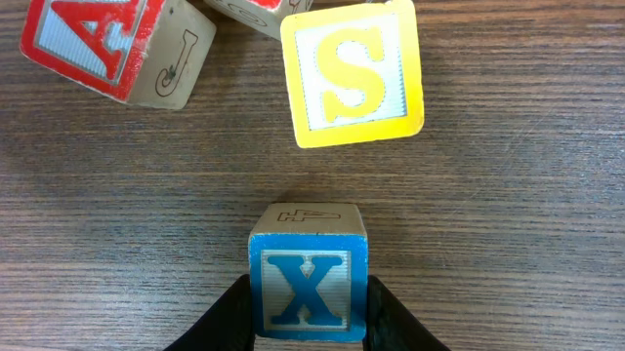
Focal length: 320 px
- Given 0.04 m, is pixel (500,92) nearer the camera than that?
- no
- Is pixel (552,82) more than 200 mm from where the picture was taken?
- no
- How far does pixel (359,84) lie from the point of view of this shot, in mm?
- about 70 mm
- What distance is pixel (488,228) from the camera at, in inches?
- about 4.1 in
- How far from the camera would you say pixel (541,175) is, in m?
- about 0.100 m
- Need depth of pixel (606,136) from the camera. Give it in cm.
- about 9.6 cm
